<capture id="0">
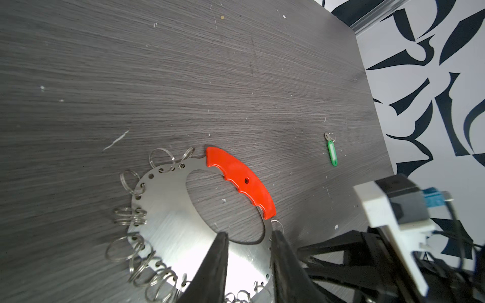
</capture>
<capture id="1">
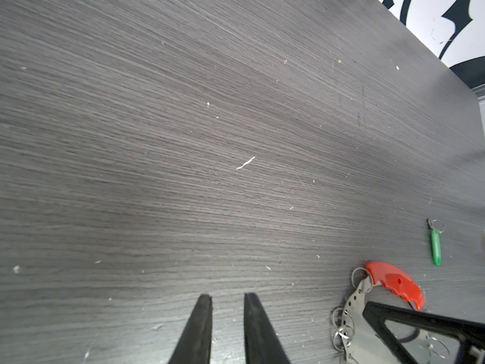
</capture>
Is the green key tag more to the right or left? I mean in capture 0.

right

